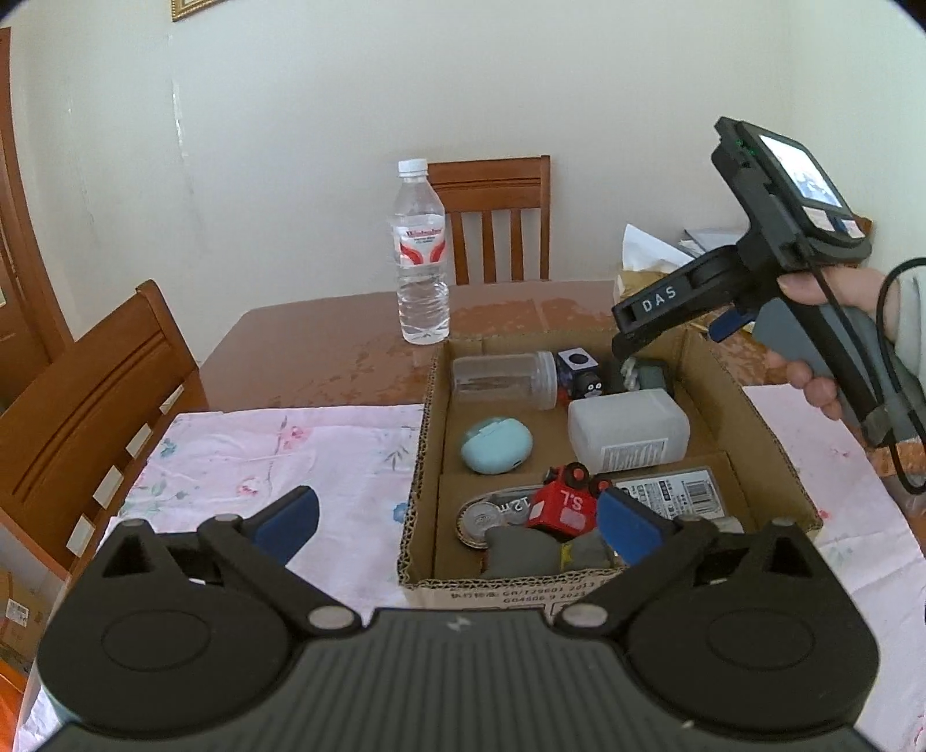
Measured across, the white bottle at (419,239) comes to 6 cm.
Measured from the camera, the closer of the white bottle at (419,239) and the cardboard box at (753,474) is the cardboard box.
